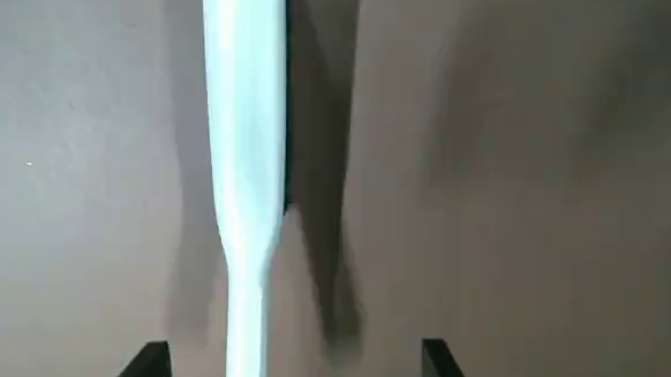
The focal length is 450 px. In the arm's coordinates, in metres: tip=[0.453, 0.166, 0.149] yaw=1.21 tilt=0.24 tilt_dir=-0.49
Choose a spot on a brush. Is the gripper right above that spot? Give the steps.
Brush: at (243, 141)
Spot straight below the gripper: (318, 195)
Error right in the image ≈ -0.035 m
Error up in the image ≈ 0.050 m
Image right, in the arm's axes = (cos(yaw), sin(yaw)) = (cos(1.21), sin(1.21)) = (0.353, 0.936)
Image up, in the arm's axes = (-sin(yaw), cos(yaw)) = (-0.936, 0.353)
Move = error right · image right + error up · image up = -0.035 · (0.353, 0.936) + 0.050 · (-0.936, 0.353) = (-0.059, -0.015) m
Target = tip + move = (0.453, 0.166) + (-0.059, -0.015) = (0.394, 0.151) m
Distance to move = √((-0.059)² + (-0.015)²) = 0.061 m
Lined up (within 0.02 m)? 0.061 ≥ 0.02, so no
